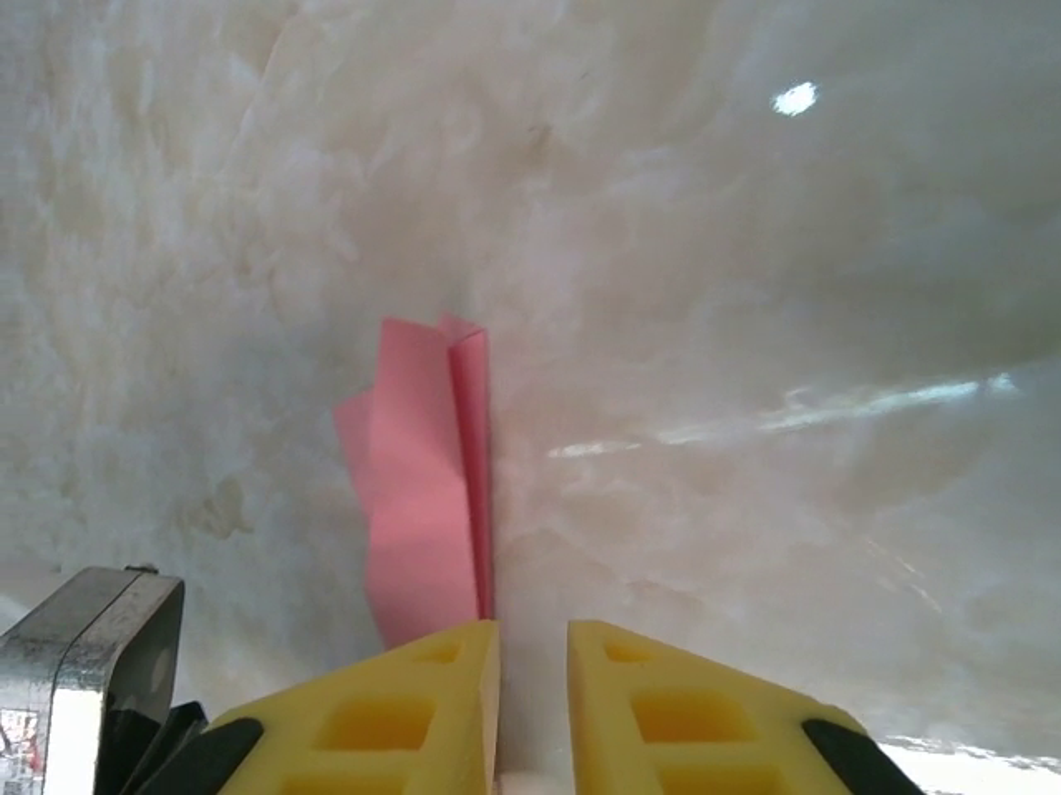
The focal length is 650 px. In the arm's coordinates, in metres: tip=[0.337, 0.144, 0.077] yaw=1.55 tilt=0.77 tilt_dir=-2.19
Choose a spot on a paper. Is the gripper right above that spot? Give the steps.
Paper: at (423, 481)
Going straight down, the gripper lands at: (725, 548)
Gap right in the image: about -0.096 m
Gap up in the image: about 0.006 m
Image right, in the arm's axes = (cos(yaw), sin(yaw)) = (cos(1.55), sin(1.55)) = (0.021, 1.000)
Image up, in the arm's axes = (-sin(yaw), cos(yaw)) = (-1.000, 0.021)
Move = gap right * image right + gap up * image up = -0.096 * (0.021, 1.000) + 0.006 * (-1.000, 0.021) = (-0.008, -0.096) m
Goal = tip + move = (0.337, 0.144) + (-0.008, -0.096) = (0.329, 0.048) m
Length of the move = sqrt((-0.008)^2 + (-0.096)^2) = 0.096 m
Lined up (within 0.02 m)? 0.096 >= 0.02, so no
